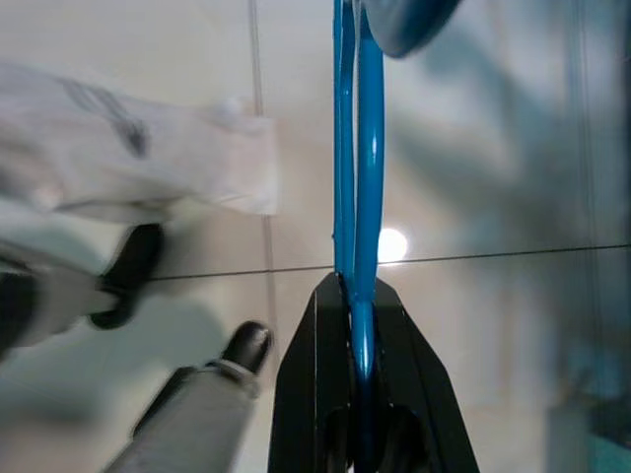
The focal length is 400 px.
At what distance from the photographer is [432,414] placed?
0.064m

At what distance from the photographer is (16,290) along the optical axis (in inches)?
13.60

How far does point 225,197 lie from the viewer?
24.83 inches

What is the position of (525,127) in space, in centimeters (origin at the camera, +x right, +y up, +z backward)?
(43.0, 20.5, -79.3)

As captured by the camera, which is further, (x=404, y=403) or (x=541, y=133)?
(x=541, y=133)

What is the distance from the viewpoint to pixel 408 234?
71.3cm

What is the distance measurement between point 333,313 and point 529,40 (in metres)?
0.921

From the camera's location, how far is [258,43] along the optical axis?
2.203 ft

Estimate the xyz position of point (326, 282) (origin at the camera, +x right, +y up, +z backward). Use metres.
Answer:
(0.004, -0.013, -0.097)

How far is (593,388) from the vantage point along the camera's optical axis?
2.603ft

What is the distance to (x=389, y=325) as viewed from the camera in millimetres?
79

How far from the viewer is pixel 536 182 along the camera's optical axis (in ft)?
2.617

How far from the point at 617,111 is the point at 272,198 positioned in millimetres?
749

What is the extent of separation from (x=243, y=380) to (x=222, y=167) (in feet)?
1.196

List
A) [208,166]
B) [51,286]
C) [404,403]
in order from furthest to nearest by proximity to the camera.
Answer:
[208,166], [51,286], [404,403]

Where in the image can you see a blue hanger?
(357, 178)

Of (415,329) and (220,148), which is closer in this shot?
(415,329)
